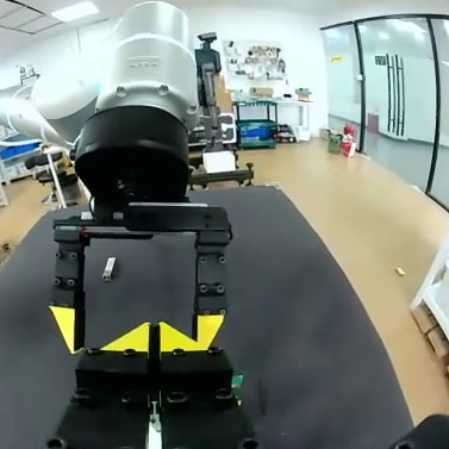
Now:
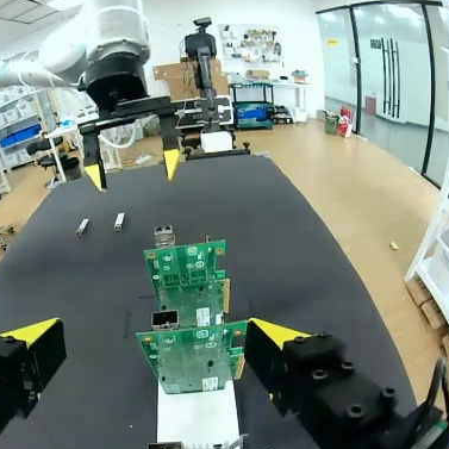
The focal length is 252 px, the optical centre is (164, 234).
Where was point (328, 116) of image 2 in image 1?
[331, 134]
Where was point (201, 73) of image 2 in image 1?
[205, 90]
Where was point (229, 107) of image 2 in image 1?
[232, 126]
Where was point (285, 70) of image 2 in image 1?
[288, 88]
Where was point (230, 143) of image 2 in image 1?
[233, 163]
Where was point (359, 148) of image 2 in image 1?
[362, 167]
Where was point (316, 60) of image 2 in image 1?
[319, 77]
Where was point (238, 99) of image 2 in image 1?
[242, 117]
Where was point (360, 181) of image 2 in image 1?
[364, 203]
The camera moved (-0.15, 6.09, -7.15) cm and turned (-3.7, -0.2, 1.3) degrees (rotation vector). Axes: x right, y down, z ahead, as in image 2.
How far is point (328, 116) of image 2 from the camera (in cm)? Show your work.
Match in image 1: (331, 134)
Lens distortion: too large to triangulate
Estimated depth: about 285.8 cm
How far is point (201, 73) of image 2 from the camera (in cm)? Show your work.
Match in image 1: (205, 90)
Lens distortion: too large to triangulate
Estimated depth: about 174.3 cm
